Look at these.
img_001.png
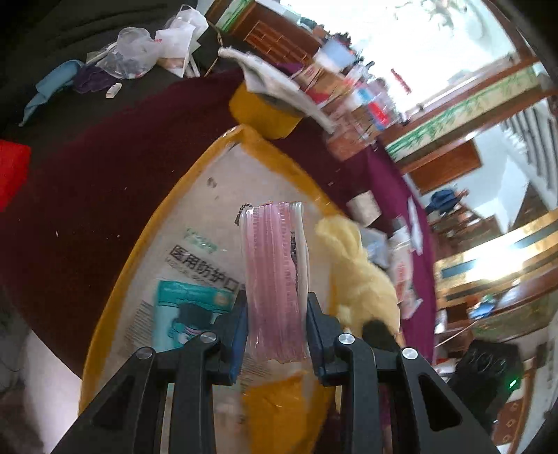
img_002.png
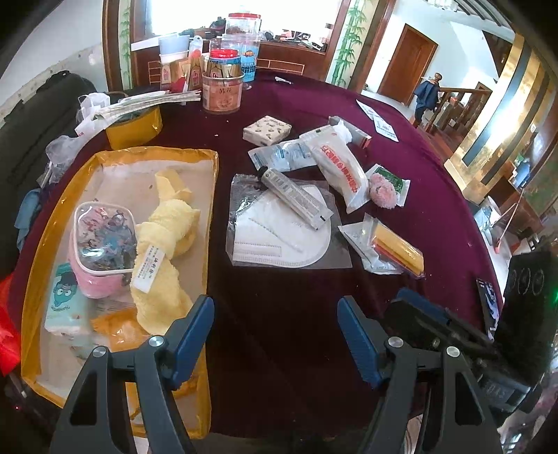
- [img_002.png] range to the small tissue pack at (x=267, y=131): 31.2 cm
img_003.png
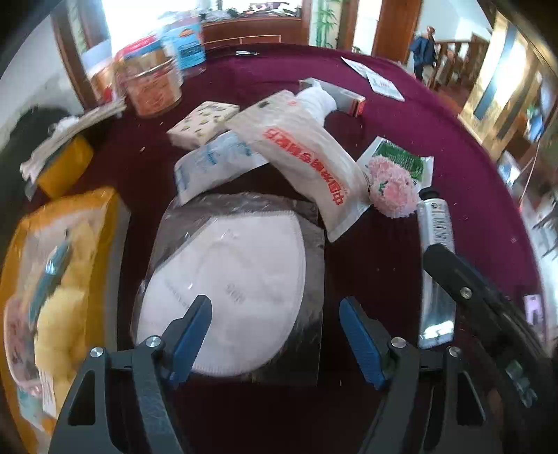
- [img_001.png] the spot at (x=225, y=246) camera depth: 18.5 cm
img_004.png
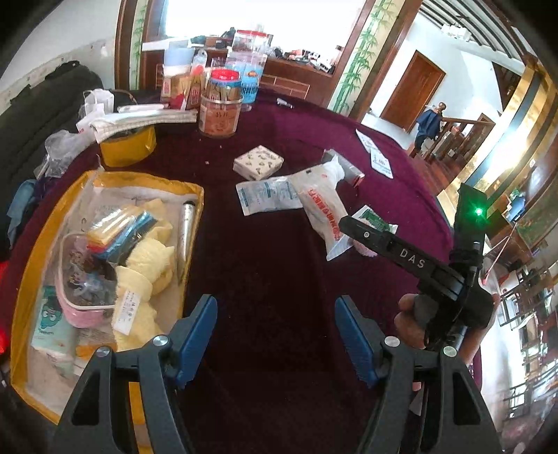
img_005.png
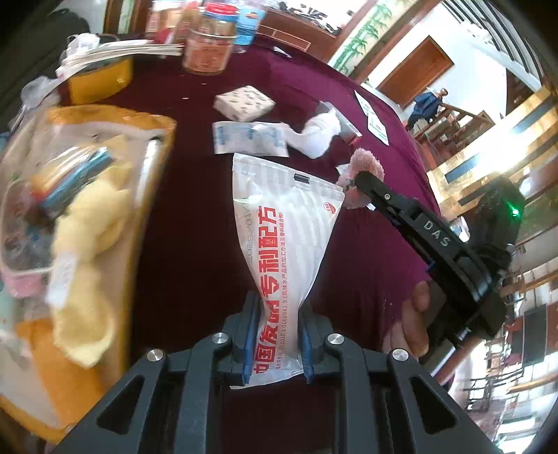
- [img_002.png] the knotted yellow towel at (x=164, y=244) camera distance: 14.6 cm
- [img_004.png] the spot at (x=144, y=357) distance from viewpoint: 6.1 cm
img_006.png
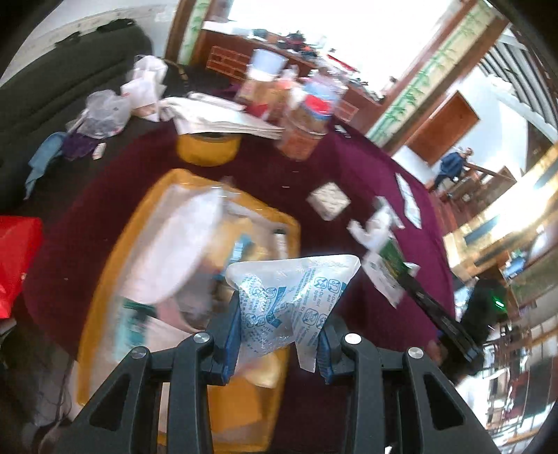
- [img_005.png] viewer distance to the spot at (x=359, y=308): 22.4 cm
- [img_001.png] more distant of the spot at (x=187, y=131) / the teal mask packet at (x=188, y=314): The spot at (x=187, y=131)
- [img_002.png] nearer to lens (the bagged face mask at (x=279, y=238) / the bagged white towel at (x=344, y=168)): The bagged face mask
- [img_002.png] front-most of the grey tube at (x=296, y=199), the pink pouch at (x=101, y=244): The pink pouch
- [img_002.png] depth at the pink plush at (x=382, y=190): 27.3 cm
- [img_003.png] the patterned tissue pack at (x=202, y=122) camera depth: 19.8 cm
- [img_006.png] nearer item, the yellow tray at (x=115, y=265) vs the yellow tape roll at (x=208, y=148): The yellow tray
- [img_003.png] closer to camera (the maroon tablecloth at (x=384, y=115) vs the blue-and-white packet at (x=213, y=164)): The blue-and-white packet
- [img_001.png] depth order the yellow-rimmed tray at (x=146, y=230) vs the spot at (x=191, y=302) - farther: The spot at (x=191, y=302)
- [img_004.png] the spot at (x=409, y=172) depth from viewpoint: 56.4 cm
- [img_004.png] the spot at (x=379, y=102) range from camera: 348.1 cm
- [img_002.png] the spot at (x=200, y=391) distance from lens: 10.9 cm
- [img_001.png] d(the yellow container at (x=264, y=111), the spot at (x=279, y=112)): 1.9 cm
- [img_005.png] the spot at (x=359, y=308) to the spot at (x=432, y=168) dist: 288.3 cm
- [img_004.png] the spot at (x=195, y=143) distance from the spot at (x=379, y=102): 481.4 cm
